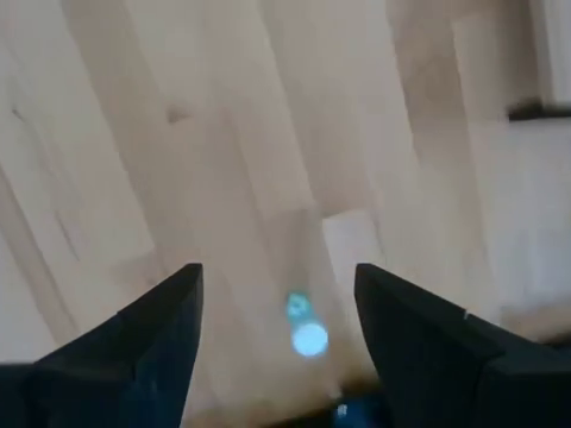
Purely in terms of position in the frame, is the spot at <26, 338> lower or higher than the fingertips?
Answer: Lower
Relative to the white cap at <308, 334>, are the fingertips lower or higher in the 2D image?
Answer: Higher
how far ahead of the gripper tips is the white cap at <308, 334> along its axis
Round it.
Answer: 0.20m
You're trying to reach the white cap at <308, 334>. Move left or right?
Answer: Right
